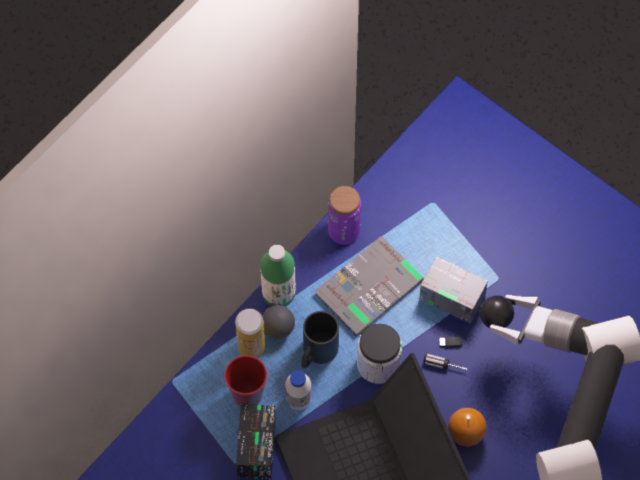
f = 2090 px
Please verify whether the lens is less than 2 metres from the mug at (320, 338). no
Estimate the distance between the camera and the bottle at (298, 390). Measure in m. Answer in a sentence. Measured from the camera, the bottle at (298, 390) is 3.99 metres away.
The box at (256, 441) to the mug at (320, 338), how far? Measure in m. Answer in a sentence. The box at (256, 441) and the mug at (320, 338) sit about 0.28 metres from each other.
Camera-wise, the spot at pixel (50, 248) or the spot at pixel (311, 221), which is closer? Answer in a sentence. In this photo, of the spot at pixel (50, 248) and the spot at pixel (311, 221), the one closer to the camera is the spot at pixel (50, 248).
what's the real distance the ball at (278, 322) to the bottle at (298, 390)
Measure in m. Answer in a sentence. A string stretched from the ball at (278, 322) to the bottle at (298, 390) would measure 0.16 metres.
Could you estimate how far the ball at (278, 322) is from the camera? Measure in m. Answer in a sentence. The camera sees the ball at (278, 322) at a depth of 4.08 metres.
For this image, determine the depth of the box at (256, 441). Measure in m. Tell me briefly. The depth of the box at (256, 441) is 3.96 metres.
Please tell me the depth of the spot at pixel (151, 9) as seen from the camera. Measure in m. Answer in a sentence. The camera sees the spot at pixel (151, 9) at a depth of 5.50 metres.
